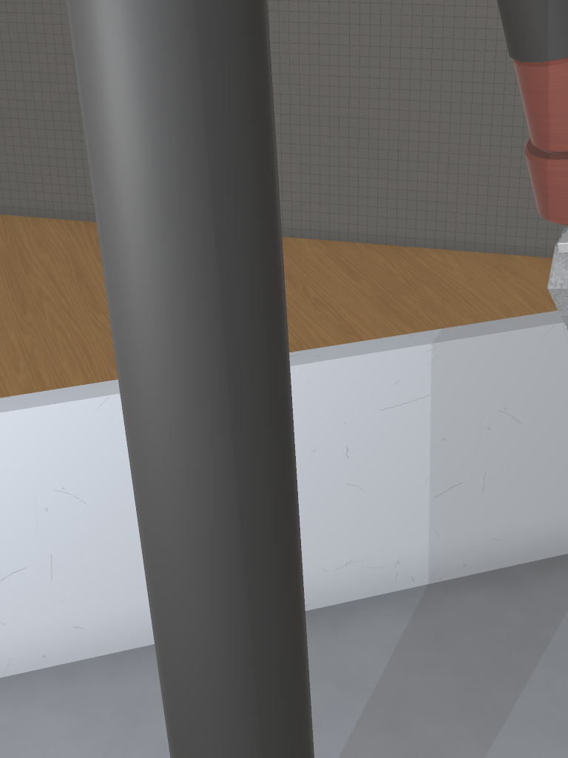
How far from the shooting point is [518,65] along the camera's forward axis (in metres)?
0.628

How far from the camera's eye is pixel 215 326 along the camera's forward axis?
0.391 m

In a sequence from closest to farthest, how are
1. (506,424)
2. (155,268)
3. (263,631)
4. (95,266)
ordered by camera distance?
1. (155,268)
2. (263,631)
3. (506,424)
4. (95,266)

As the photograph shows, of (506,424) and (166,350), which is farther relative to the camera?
(506,424)

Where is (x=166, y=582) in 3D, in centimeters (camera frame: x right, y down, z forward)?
(-4.2, 7.3, 44.7)

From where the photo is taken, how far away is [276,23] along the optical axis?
3.457 meters

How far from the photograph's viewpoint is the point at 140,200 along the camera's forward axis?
0.373 meters

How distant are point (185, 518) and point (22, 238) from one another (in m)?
3.441

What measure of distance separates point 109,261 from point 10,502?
1.375ft

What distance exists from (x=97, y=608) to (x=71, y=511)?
0.078 meters

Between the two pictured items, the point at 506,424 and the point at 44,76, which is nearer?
the point at 506,424

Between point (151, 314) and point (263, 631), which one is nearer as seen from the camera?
point (151, 314)

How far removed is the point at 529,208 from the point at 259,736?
315.1cm

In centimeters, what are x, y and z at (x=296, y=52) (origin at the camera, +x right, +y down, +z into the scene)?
(3.6, -90.6, 347.7)

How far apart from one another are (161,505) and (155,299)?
79 mm

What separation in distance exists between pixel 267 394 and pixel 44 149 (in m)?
3.553

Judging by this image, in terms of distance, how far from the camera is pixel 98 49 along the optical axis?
1.168ft

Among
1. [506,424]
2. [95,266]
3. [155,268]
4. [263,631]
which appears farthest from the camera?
[95,266]

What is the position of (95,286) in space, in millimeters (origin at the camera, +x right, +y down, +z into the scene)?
(-513, -252, 3398)

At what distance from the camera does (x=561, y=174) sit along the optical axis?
0.638 meters

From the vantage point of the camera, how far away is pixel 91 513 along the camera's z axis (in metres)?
0.802

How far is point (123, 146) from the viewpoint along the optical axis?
0.366 metres

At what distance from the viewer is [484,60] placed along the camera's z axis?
334.7 cm
